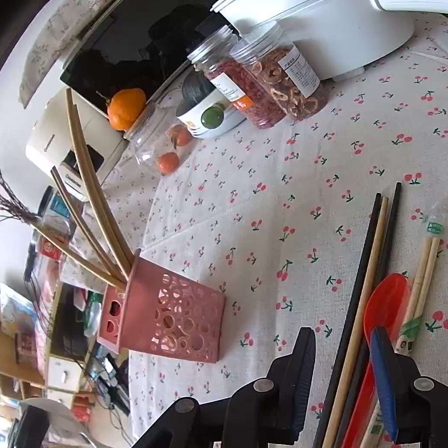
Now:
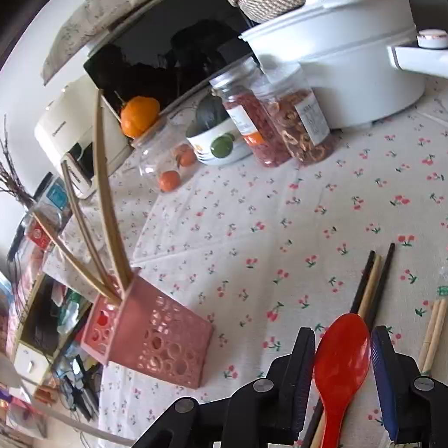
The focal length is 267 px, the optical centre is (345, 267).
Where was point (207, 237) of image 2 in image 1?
[211, 208]
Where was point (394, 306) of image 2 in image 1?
[407, 248]
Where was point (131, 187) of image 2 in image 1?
[133, 178]
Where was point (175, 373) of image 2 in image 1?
[191, 349]
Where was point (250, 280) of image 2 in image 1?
[257, 243]
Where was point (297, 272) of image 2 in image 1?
[303, 226]
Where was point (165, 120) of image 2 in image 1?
[153, 105]
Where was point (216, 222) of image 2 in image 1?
[218, 191]
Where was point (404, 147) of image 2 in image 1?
[400, 86]
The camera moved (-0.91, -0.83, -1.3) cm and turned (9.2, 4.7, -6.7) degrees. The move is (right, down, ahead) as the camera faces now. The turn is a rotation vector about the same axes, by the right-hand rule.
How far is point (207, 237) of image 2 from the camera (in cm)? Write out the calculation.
Same point in image 1: (211, 208)
Lens distortion: too large to triangulate
Estimated depth ~ 29.9 cm
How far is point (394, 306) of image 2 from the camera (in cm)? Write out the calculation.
Same point in image 1: (407, 248)
Lens distortion: small
With the camera's turn undone = (407, 248) rotated by (-9.2, -4.7, 6.7) degrees = (384, 297)
Disparity in x = 384 - 394 = -10 px
Pixels from centre = 384 - 345 = 39 px
Depth = (focal length * move right - pixels from centre * move ahead) / disparity = (267 * (-0.91) - 39 * (-1.3)) / (-10) = (-242.97 - (-50.7)) / (-10) = -192.27 / (-10) = 19.2 cm
